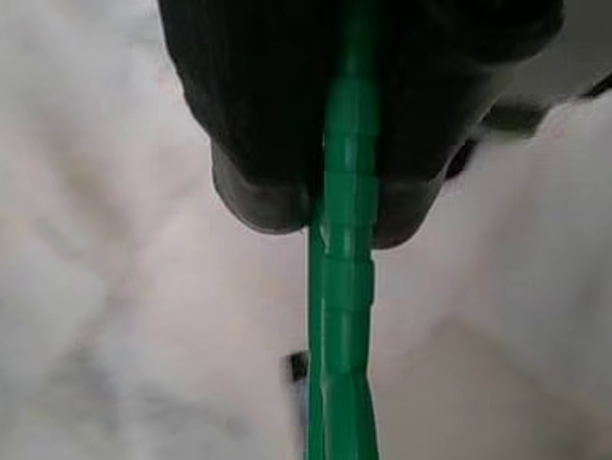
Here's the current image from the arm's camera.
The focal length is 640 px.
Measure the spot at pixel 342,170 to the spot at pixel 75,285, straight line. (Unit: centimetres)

About 58.3 cm

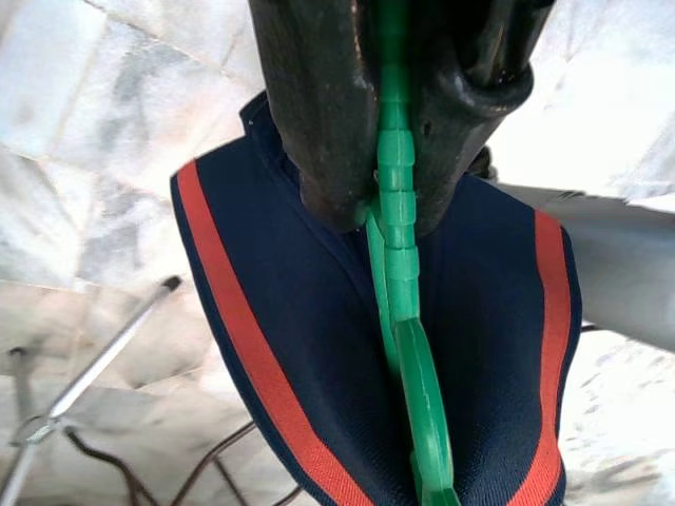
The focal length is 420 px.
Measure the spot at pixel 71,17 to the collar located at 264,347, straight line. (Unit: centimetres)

About 78.4 cm

